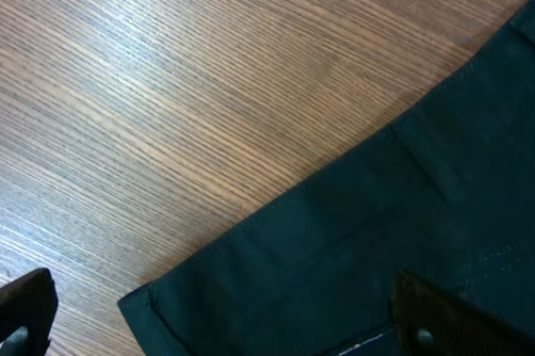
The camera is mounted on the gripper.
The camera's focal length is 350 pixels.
State the distance between the gripper fingertips and the dark fabric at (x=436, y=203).
a) 0.148 m
b) 0.090 m

a

